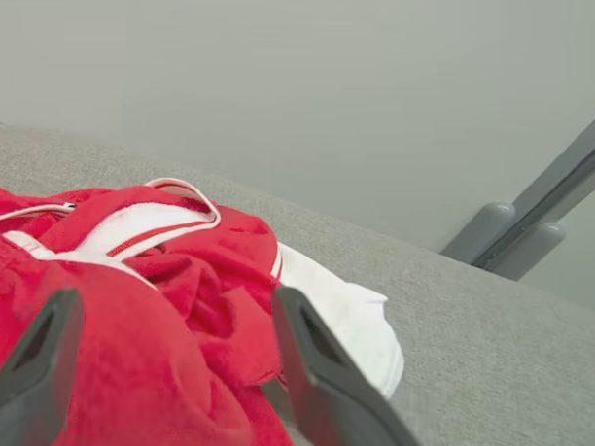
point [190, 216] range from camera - 0.203 meters
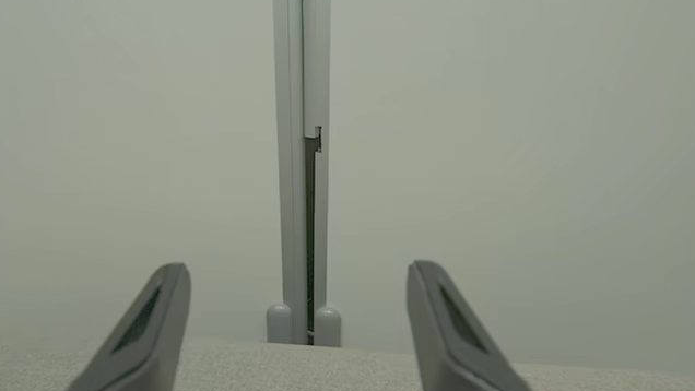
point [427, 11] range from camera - 0.649 meters
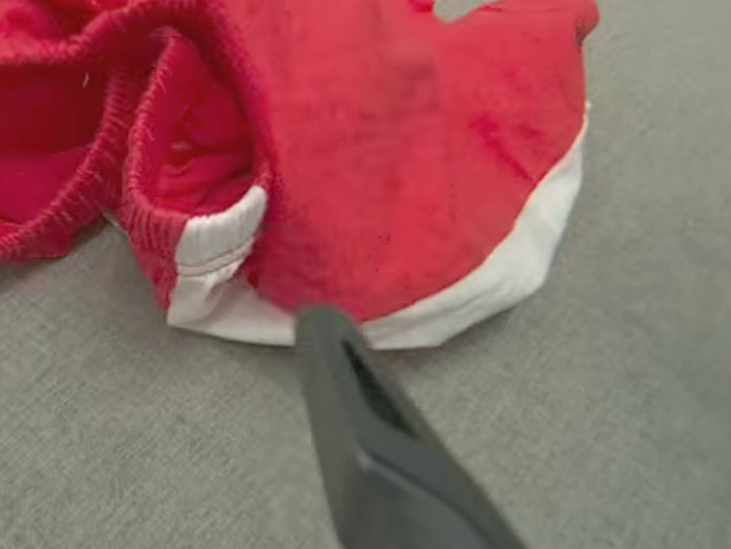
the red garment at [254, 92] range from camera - 0.189 meters
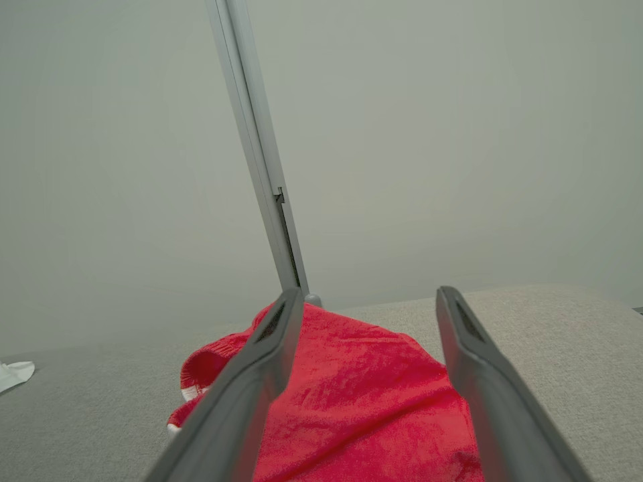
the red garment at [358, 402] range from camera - 0.223 meters
